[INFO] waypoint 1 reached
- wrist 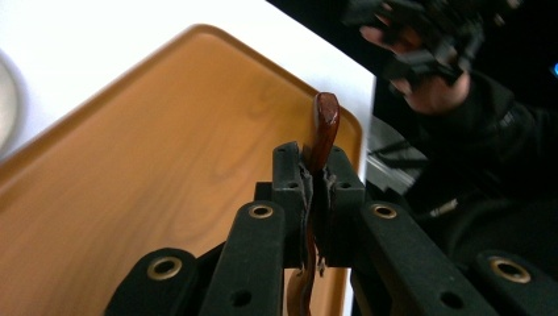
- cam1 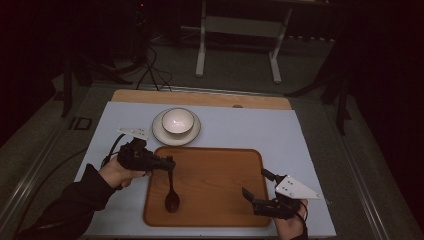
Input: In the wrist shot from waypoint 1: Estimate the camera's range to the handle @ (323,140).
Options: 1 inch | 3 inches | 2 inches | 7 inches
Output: 3 inches
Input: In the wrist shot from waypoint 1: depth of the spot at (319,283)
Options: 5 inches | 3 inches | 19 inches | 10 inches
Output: 10 inches
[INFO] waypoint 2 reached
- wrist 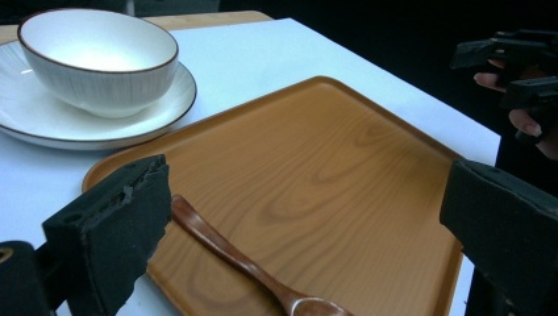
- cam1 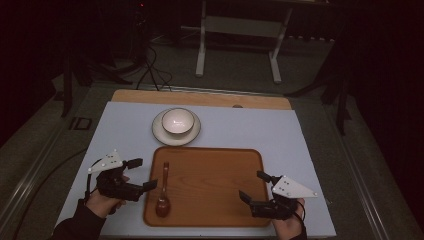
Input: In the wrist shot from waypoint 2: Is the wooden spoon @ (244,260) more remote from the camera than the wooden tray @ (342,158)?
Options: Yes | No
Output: No
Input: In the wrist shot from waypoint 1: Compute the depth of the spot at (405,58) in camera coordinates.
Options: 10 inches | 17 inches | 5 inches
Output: 10 inches
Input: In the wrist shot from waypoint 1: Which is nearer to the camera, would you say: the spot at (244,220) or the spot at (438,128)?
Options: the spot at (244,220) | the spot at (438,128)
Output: the spot at (244,220)
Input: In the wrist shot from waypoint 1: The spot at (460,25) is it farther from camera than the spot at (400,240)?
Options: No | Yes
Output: Yes
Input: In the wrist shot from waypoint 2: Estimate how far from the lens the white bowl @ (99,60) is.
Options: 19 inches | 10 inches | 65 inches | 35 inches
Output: 10 inches
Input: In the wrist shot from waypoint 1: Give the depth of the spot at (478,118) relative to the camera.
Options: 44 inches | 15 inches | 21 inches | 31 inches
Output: 15 inches
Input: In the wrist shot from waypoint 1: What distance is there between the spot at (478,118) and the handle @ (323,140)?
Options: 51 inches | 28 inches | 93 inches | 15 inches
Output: 15 inches
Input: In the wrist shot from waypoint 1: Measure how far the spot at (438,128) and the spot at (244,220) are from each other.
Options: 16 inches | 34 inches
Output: 16 inches
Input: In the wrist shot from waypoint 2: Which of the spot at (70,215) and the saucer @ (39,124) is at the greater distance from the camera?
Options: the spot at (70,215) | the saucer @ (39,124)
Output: the saucer @ (39,124)
